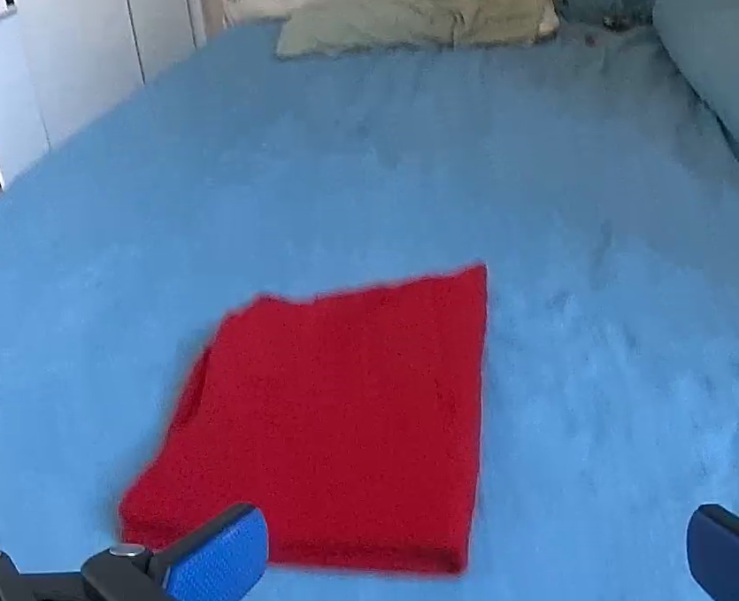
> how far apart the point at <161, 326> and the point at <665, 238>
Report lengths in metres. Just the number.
0.388
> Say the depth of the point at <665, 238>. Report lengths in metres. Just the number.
0.488
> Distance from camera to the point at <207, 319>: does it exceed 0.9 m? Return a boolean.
false
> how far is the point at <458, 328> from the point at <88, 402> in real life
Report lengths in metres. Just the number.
0.232
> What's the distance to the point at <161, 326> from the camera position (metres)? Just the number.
0.453
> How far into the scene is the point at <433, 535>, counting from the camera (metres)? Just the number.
0.262
